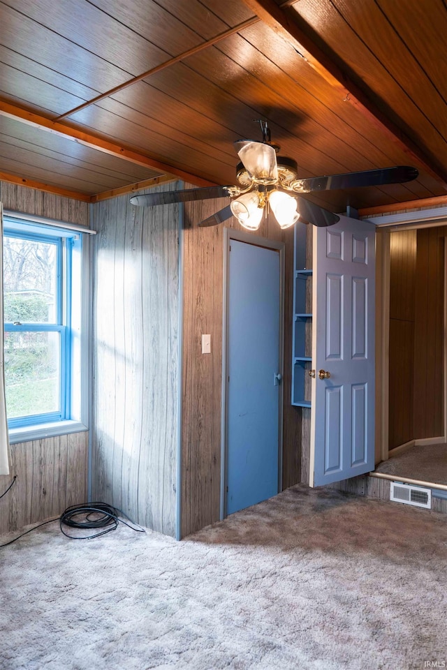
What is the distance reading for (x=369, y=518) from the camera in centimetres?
338

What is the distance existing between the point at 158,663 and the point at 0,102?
249cm

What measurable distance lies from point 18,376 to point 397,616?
2.69 metres

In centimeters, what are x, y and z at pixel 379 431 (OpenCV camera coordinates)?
(139, 86, 421)

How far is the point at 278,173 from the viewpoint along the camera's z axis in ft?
7.20

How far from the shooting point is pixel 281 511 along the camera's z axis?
349 centimetres

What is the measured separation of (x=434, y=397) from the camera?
5305 millimetres

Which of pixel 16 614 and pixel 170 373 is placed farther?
pixel 170 373

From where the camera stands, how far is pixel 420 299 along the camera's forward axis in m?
5.19

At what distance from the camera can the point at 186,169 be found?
3027 mm

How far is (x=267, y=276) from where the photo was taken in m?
3.71

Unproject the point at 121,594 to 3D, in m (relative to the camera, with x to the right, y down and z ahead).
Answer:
(-0.51, 1.30, 2.37)

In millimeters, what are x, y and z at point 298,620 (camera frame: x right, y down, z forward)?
(344, 1306, 2170)

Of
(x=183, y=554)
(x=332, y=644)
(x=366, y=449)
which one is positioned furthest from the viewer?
(x=366, y=449)

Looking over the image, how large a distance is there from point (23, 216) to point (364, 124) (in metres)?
2.21

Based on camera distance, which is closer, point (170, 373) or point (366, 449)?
point (170, 373)

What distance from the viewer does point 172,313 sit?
3045 mm

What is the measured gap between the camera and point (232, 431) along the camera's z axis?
3.41 meters

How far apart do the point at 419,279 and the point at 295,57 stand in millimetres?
3916

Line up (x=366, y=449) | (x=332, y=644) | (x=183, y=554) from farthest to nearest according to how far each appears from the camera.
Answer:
(x=366, y=449) > (x=183, y=554) > (x=332, y=644)

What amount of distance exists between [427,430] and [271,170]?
429 cm

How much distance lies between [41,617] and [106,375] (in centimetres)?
166
